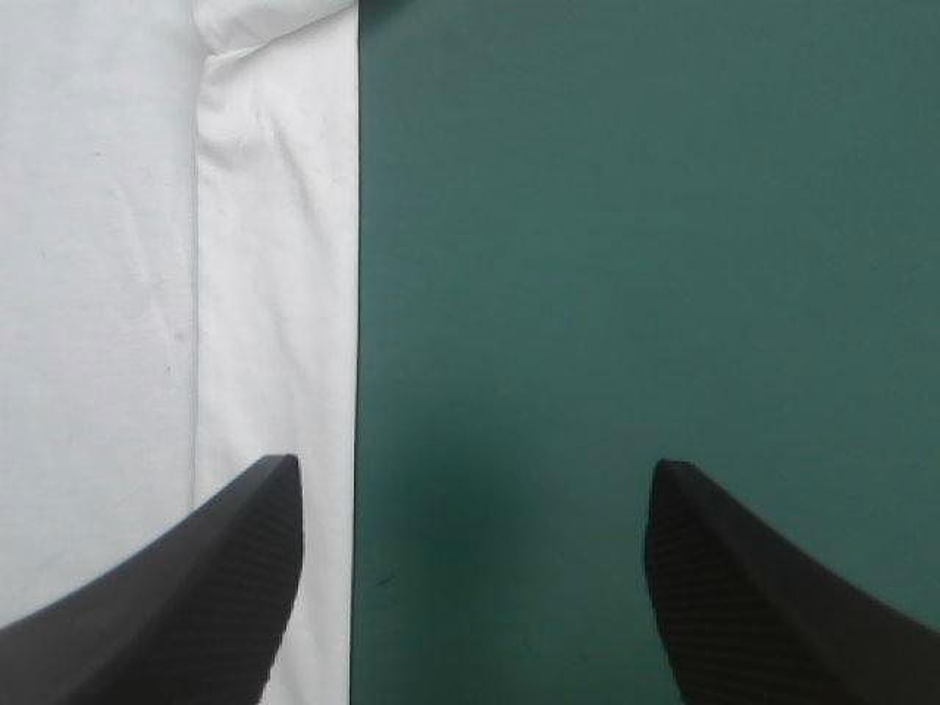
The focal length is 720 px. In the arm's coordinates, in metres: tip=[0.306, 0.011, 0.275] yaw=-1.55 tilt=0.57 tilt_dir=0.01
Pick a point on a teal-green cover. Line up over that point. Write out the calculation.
Teal-green cover: at (651, 219)
Spot straight below the gripper: (463, 483)
Offset right in the image ≈ 0.086 m
Offset up in the image ≈ 0.122 m
Image right, in the arm's axes = (cos(yaw), sin(yaw)) = (cos(-1.55), sin(-1.55)) = (0.021, -1.000)
Image up, in the arm's axes = (-sin(yaw), cos(yaw)) = (1.000, 0.021)
Move = offset right * image right + offset up * image up = 0.086 * (0.021, -1.000) + 0.122 * (1.000, 0.021) = (0.124, -0.083) m
New position = tip + move = (0.306, 0.011) + (0.124, -0.083) = (0.430, -0.072) m
Distance to move = sqrt(0.124^2 + (-0.083)^2) = 0.149 m
Lined up already (within 0.02 m)? 0.149 >= 0.02, so no
